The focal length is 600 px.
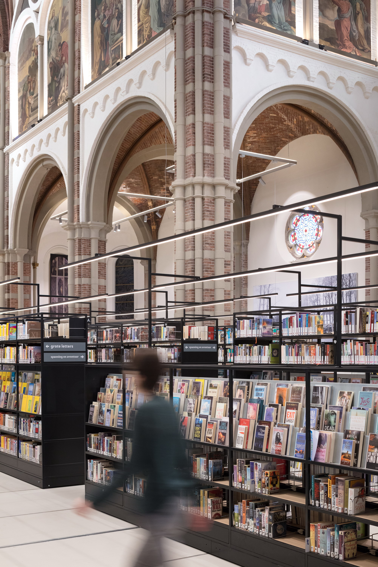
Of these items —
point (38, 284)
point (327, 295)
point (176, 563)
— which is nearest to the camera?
point (176, 563)

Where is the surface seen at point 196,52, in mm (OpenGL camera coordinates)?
(129, 4207, -10859)

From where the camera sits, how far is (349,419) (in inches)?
142

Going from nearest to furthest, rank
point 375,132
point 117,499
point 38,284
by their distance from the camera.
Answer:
point 117,499 → point 38,284 → point 375,132

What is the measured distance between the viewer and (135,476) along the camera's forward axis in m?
2.81

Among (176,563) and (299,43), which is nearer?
(176,563)

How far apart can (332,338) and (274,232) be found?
909 centimetres

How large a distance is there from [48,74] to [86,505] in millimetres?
16052

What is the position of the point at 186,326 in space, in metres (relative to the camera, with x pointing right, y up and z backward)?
(-0.04, -0.79, -11.05)

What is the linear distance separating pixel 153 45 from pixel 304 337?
6.85 metres

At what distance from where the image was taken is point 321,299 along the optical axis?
53.3 feet

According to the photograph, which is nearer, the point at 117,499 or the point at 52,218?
the point at 117,499

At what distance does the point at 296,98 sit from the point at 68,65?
21.1 feet

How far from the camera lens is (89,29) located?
15.0m

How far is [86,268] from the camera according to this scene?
14.8 m

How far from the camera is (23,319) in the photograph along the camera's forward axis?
29.1ft

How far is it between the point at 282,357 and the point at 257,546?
599 cm

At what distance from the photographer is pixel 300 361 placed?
31.2ft

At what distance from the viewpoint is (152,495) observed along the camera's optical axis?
8.79ft

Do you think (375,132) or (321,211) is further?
(321,211)

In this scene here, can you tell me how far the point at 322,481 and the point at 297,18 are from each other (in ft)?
36.9

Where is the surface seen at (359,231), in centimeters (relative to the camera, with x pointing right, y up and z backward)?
(440, 134, -1545)

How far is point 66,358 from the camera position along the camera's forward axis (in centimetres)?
724
